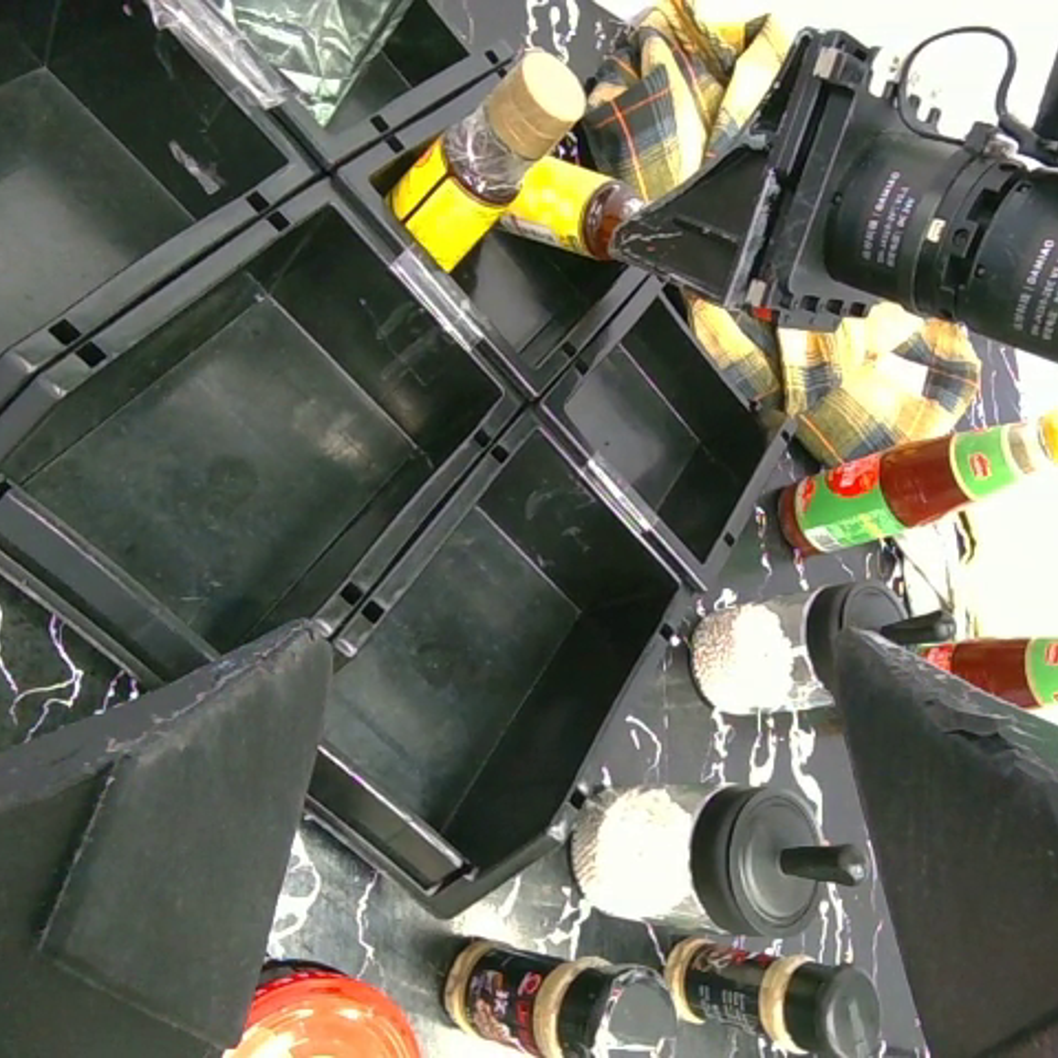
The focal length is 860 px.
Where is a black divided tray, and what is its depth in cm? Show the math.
Location: (214, 474)
Edges: (60, 612), (415, 302)
Apparent span = sqrt((415 - 60)**2 + (612 - 302)**2) = 471 px
Actual span ~ 17.7 cm
Distance = focal length * actual span / apparent span = 860 * 17.7 / 471 = 32.3 cm
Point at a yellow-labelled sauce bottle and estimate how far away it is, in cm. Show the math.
Location: (459, 186)
Edges: (414, 237), (567, 69)
Apparent span = sqrt((567 - 414)**2 + (237 - 69)**2) = 227 px
Actual span ~ 9.1 cm
Distance = focal length * actual span / apparent span = 860 * 9.1 / 227 = 34.5 cm
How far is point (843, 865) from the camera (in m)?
0.331
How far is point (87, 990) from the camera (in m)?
0.078
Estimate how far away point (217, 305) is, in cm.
32.9
